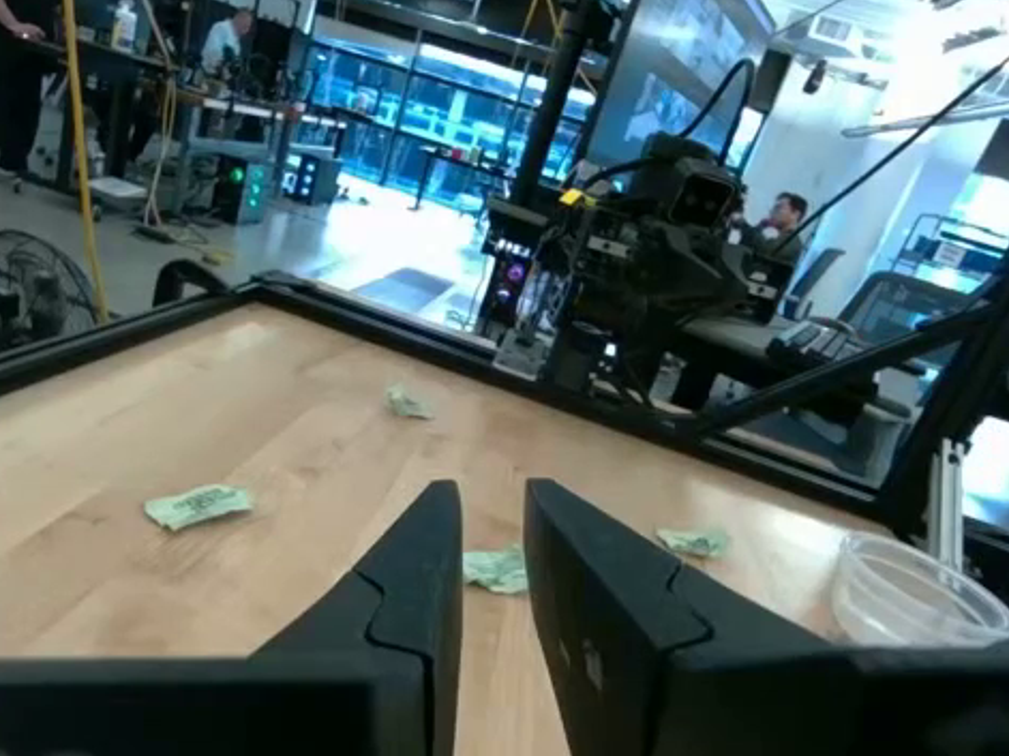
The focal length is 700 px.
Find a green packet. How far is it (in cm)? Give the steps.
Position in the image: (211, 502)
Edge pixels: (153, 518), (249, 493)
Apparent size = √((249 - 153)² + (518 - 493)²) = 99 px
Actual size ≈ 5.9 cm
Depth = focal length · actual size / apparent size = 700 · 5.9 / 99 = 41.7 cm
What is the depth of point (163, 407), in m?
0.499
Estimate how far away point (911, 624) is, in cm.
44.9
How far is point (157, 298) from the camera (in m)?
0.712
